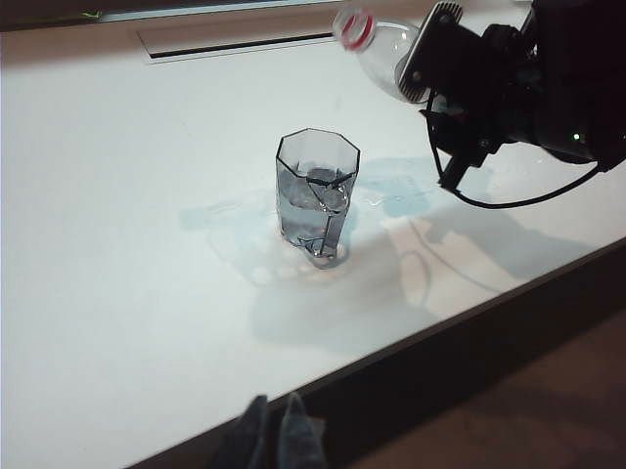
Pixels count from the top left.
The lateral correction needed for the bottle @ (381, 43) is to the right.
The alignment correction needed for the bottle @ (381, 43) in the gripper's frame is 5.8 centimetres to the right and 3.9 centimetres up.
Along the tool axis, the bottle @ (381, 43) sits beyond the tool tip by 35.0 centimetres.
